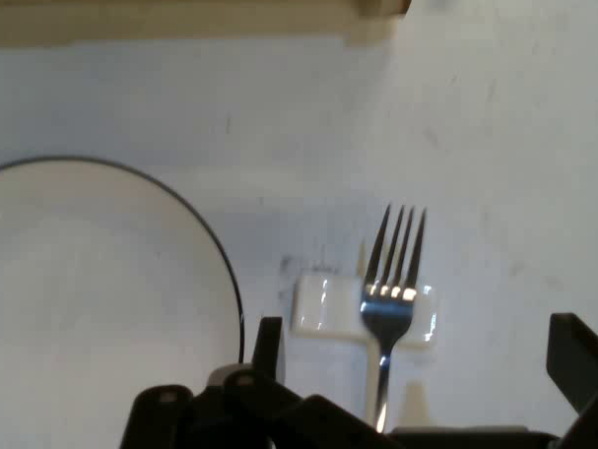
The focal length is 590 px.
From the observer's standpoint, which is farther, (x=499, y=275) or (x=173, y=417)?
(x=499, y=275)

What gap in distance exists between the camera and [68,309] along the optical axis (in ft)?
1.005

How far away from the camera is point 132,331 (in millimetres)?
304

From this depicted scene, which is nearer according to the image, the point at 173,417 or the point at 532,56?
the point at 173,417

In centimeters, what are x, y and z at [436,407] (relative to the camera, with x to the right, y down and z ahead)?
(7.0, 9.3, 30.3)

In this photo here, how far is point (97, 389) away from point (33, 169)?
4.49 inches

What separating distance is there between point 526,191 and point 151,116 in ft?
0.703

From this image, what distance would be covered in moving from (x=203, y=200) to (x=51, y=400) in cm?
12.6

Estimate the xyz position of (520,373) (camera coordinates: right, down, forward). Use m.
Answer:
(0.114, 0.077, 0.307)

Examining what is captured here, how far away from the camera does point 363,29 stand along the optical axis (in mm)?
356

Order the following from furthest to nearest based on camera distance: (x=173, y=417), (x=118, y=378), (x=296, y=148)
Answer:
(x=296, y=148) > (x=118, y=378) > (x=173, y=417)

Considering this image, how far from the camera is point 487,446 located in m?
0.103

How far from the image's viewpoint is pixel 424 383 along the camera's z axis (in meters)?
0.305

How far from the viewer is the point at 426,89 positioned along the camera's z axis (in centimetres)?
34.6

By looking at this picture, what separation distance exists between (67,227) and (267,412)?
0.753 ft

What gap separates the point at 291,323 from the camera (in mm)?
308

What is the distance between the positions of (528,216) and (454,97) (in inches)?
3.13

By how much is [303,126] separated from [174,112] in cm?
7.4

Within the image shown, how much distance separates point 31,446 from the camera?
29.2 cm

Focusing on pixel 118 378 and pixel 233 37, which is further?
pixel 233 37

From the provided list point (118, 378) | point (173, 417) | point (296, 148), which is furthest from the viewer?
point (296, 148)

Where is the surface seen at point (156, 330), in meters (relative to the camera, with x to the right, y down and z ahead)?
(-0.073, 0.054, 0.304)

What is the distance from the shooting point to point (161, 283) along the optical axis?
30.8 cm
